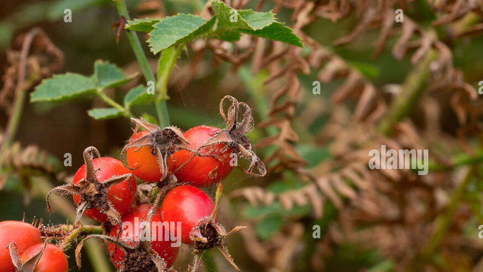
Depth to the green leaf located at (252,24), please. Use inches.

6.9 inches.

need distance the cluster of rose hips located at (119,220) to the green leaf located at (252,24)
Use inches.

1.9 inches.

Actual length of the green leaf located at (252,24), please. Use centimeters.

1.9 centimeters.

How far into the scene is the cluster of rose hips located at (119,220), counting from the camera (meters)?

0.173 meters.

